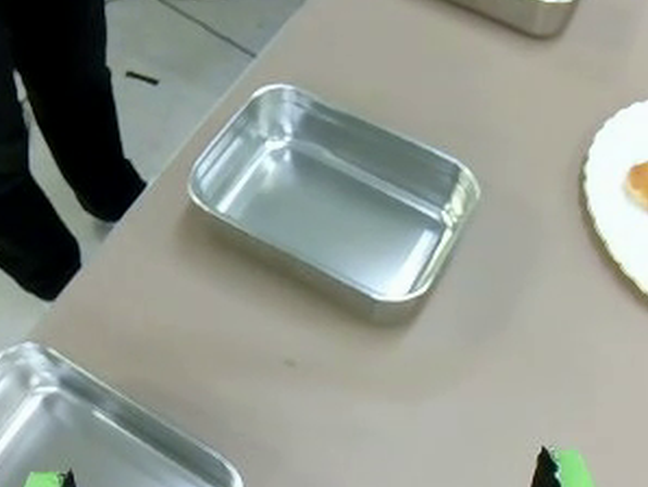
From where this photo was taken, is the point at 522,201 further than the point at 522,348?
Yes

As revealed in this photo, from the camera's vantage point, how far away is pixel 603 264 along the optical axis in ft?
1.915

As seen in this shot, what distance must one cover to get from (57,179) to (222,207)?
1255 millimetres

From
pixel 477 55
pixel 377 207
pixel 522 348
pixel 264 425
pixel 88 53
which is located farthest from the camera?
pixel 88 53

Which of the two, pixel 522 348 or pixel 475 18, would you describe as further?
pixel 475 18

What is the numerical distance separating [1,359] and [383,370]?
0.834ft

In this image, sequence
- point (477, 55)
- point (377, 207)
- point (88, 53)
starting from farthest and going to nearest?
point (88, 53) → point (477, 55) → point (377, 207)

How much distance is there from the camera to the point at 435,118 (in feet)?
2.135

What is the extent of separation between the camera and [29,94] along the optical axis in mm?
1235

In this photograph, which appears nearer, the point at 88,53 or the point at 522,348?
the point at 522,348

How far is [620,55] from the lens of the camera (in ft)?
2.302

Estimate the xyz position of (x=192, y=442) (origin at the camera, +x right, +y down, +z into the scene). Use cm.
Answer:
(-7.7, 11.8, 45.1)

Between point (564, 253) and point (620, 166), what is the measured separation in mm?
100

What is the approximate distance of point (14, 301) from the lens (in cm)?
154.8

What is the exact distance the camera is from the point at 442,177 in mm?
569

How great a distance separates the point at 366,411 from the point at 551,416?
0.129 m

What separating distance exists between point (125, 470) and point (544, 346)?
30.2 centimetres

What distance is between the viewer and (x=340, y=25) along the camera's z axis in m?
0.703

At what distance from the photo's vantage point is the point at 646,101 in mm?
652

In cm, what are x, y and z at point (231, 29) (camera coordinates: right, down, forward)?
(-22.7, -54.2, 193.4)

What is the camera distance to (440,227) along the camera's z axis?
1.927ft

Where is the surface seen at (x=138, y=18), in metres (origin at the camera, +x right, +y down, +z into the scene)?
(-0.473, -0.588, 1.952)

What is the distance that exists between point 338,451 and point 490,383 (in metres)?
0.116
